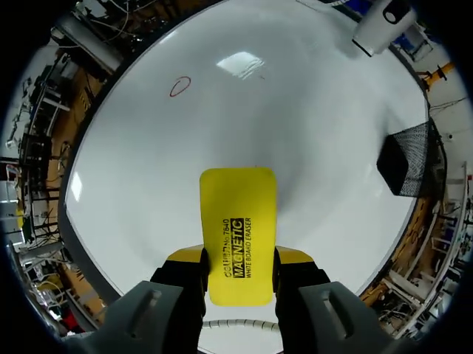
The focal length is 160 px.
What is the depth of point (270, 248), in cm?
9.0
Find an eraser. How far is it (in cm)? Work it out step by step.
Location: (238, 200)
Edges: (202, 236), (276, 236)
Size in the image = 276 - 202 = 74 px
True size ~ 4.5 cm
Distance from the camera = focal length * true size / size in the image = 160 * 4.5 / 74 = 9.7 cm
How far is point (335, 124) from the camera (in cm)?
16.1
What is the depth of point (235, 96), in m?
0.168
